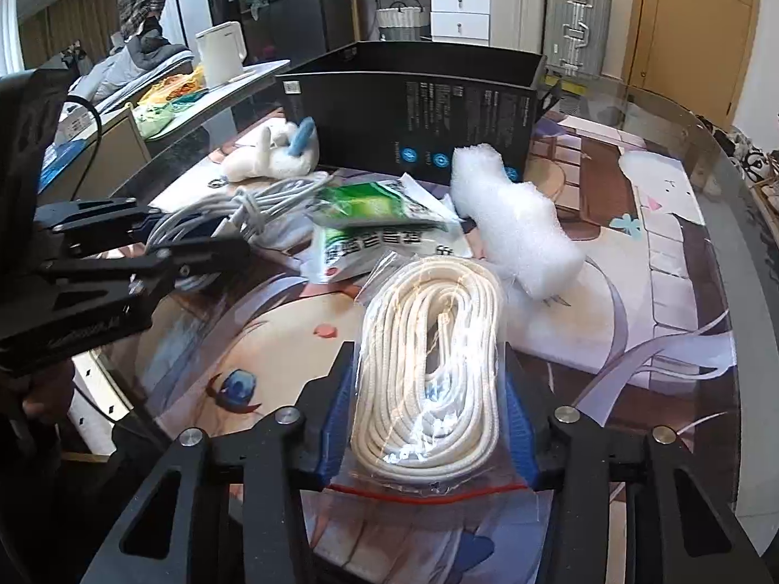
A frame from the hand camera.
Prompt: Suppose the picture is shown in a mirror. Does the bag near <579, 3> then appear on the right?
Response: no

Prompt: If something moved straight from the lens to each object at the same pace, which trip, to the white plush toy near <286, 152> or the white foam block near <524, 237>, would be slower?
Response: the white plush toy

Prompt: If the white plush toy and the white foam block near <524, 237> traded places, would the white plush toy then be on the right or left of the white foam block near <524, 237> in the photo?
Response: right

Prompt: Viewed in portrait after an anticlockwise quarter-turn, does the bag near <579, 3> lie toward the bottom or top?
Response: top

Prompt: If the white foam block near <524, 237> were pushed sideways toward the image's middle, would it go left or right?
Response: left

